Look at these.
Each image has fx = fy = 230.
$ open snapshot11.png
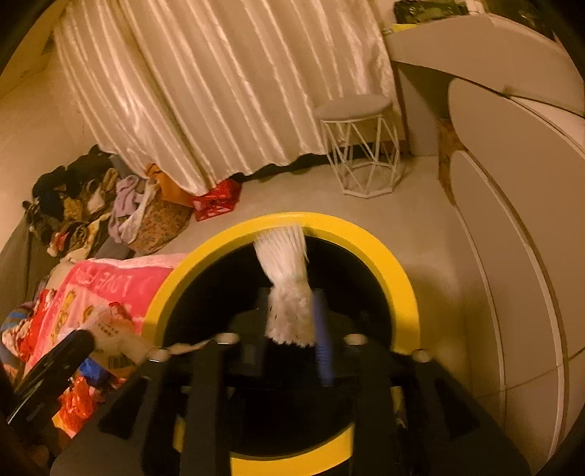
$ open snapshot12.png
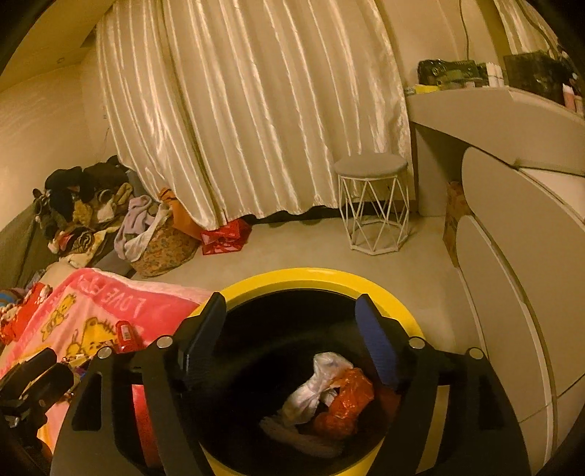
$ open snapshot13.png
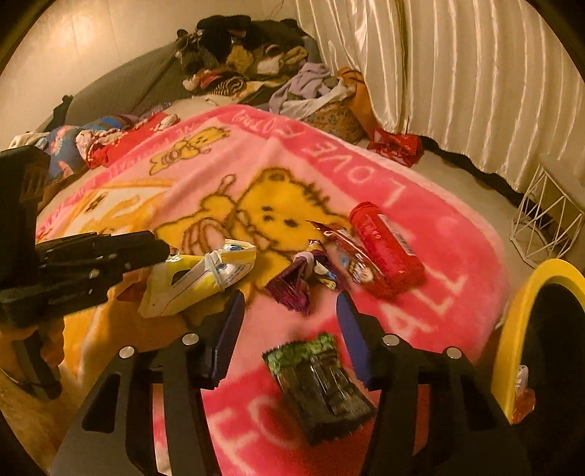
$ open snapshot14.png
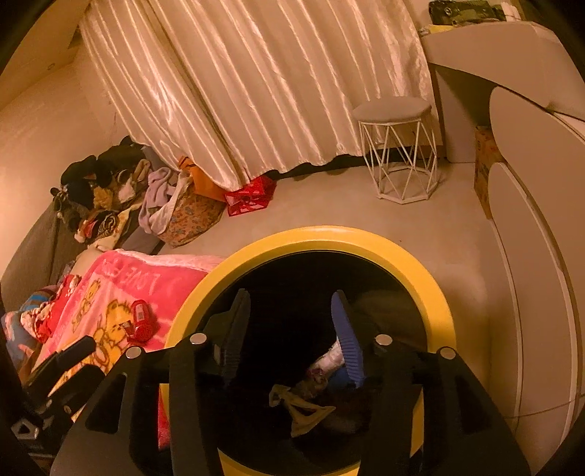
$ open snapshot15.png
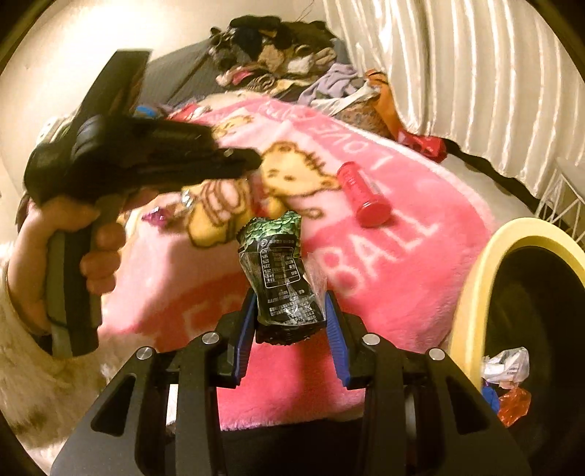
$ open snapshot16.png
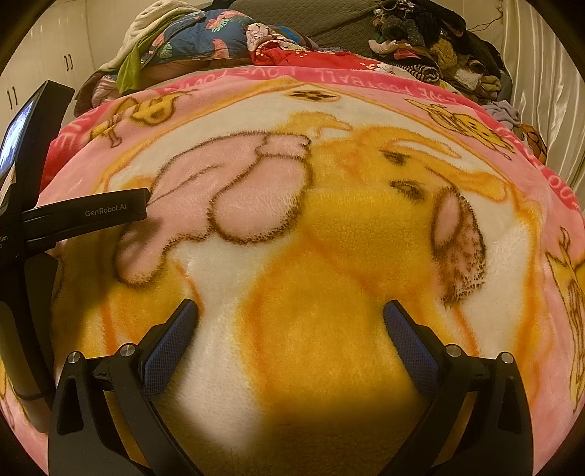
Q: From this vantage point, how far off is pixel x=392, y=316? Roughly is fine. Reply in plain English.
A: 10 centimeters or so.
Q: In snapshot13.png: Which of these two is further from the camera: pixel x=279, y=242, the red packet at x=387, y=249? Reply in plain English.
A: Farther: pixel x=279, y=242
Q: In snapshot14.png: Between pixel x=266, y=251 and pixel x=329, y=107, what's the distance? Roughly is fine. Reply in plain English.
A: I get 107 centimeters.
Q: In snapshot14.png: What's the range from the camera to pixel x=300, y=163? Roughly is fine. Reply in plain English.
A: 135 centimeters.
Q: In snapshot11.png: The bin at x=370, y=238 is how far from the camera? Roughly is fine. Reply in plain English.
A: Looks like 20 centimeters.
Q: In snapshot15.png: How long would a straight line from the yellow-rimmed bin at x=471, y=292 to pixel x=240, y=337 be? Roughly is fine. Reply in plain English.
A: I get 13 centimeters.
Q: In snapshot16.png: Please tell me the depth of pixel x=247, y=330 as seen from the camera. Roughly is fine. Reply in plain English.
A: I'd say 10 centimeters.
